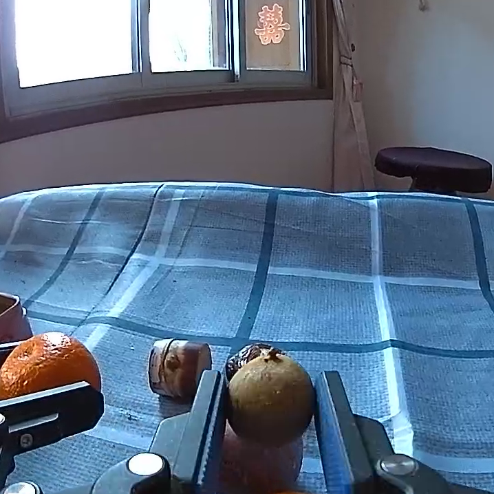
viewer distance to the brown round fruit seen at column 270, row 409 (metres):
0.107
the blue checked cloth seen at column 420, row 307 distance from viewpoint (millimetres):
329
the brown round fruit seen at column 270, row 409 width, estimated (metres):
0.026
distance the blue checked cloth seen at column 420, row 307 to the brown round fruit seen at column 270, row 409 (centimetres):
25.6
